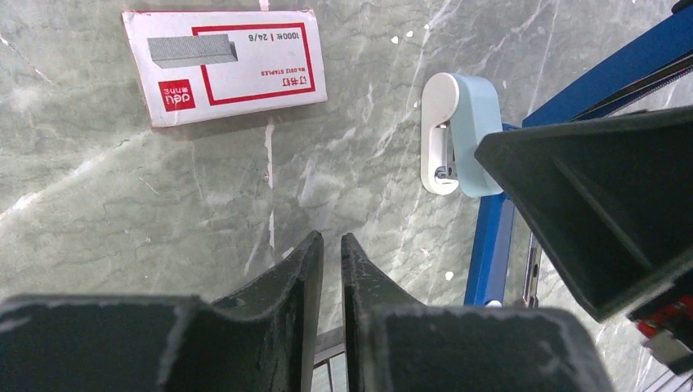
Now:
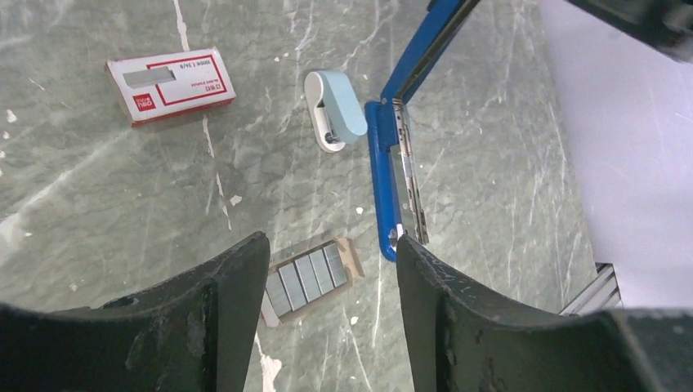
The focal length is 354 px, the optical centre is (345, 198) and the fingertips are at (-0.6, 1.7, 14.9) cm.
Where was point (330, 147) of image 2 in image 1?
[437, 188]
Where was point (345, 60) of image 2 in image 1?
[485, 55]
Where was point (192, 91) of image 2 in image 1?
[260, 83]
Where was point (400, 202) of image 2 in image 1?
[508, 269]
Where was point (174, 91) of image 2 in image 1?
[230, 81]
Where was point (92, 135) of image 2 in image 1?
[84, 135]
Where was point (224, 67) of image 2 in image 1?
[319, 47]
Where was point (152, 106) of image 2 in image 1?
[189, 104]
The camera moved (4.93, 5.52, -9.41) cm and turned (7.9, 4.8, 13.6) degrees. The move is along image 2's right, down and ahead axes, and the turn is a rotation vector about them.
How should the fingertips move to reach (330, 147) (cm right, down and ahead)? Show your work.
Match in image 1: (437, 188)
Lens distortion: small
Corrected for the turn = (437, 188) rotated by (-7.9, -4.8, -13.6) degrees = (407, 219)
Parallax in x = 407 - 330 = 77 px
Pixels from centre = 407 - 345 = 62 px
Depth = (focal length * move right - pixels from centre * move ahead) / parallax = (354 * 4.93 - 62 * (-9.41)) / 77 = (1745.22 - (-583.42)) / 77 = 2328.64 / 77 = 30.2 cm
Right of the camera = (x - centre x) * depth / focal length = (330 - 345) * 30.2 / 354 = -1.3 cm
Down from the camera = (y - centre y) * depth / focal length = (147 - 198) * 30.2 / 354 = -4.4 cm
Offset = (right, down, depth) - fingertips = (-1.3, -4.4, 30.2) - (-0.6, 1.7, 14.9) = (-0.7, -6.1, 15.3) cm
Between the fingers? no
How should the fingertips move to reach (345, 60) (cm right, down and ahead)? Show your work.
Match in image 1: (485, 55)
Lens distortion: small
Corrected for the turn = (485, 55) rotated by (-7.9, -4.8, -13.6) degrees = (417, 88)
Parallax in x = 417 - 345 = 72 px
Pixels from centre = 417 - 345 = 72 px
Depth = (focal length * move right - pixels from centre * move ahead) / parallax = (354 * 4.93 - 72 * (-9.41)) / 72 = (1745.22 - (-677.52)) / 72 = 2422.74 / 72 = 33.6 cm
Right of the camera = (x - centre x) * depth / focal length = (345 - 345) * 33.6 / 354 = 0.0 cm
Down from the camera = (y - centre y) * depth / focal length = (60 - 198) * 33.6 / 354 = -13.1 cm
Offset = (right, down, depth) - fingertips = (0.0, -13.1, 33.6) - (-0.6, 1.7, 14.9) = (0.6, -14.8, 18.7) cm
Between the fingers? no
